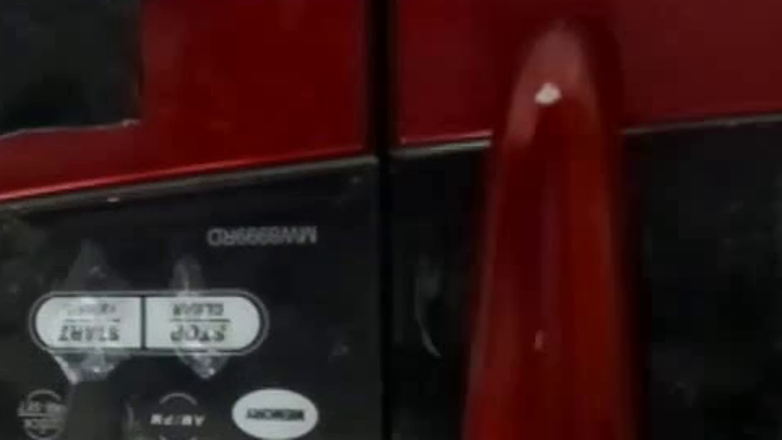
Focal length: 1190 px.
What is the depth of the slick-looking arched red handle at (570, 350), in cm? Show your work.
Physical size ≈ 2.3 cm
Edges: (471, 350), (630, 350)
Size in the image = 630 - 471 = 159 px
Depth = focal length × physical size / size in the image = 1190 × 2.3 / 159 = 17.2 cm
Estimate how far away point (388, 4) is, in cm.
21.7
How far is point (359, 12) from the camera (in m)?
0.219
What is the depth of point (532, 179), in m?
0.180
